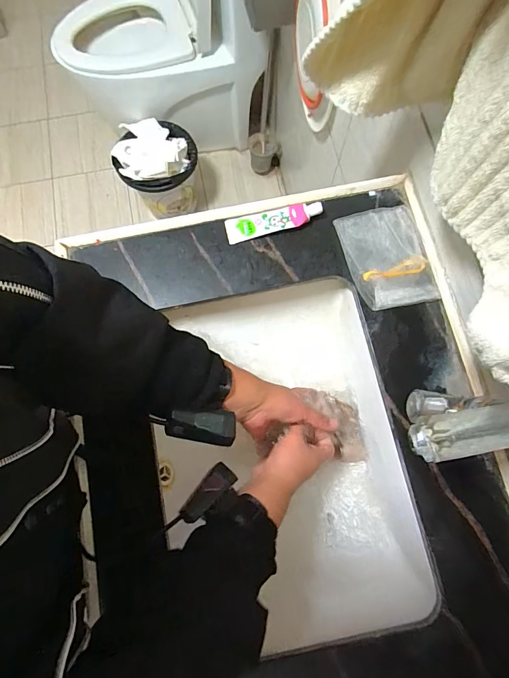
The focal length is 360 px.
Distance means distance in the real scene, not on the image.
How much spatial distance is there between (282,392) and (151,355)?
0.185 meters

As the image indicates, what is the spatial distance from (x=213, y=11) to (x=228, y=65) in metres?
0.137

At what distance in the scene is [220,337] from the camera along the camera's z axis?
1.881 feet

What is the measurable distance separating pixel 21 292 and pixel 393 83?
16.13 inches

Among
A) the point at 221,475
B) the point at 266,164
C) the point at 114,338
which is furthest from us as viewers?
the point at 266,164

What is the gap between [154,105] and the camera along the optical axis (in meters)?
1.227

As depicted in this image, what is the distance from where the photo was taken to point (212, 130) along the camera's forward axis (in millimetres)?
1361

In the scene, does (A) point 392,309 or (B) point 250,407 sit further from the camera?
(A) point 392,309

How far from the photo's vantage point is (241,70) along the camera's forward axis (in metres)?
1.146

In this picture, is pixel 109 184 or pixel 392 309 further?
pixel 109 184

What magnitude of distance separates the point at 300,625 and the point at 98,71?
4.671 ft

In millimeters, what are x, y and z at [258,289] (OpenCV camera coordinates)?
(6, -68, 506)

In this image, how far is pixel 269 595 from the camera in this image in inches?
19.59

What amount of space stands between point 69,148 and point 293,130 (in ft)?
2.985

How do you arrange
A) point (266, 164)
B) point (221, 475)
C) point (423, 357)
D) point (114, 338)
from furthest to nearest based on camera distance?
point (266, 164)
point (423, 357)
point (221, 475)
point (114, 338)

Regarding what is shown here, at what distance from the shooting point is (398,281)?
1.627ft

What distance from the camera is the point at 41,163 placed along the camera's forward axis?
4.930 ft

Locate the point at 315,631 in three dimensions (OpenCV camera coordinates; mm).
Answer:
(76, 367, 457)

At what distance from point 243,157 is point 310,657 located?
1.534 meters

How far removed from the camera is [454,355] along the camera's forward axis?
477 millimetres

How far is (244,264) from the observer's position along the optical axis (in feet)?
1.686

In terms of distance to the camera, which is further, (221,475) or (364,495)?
(364,495)

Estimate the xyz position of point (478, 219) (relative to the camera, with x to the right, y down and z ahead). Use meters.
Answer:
(0.221, -0.118, 0.359)
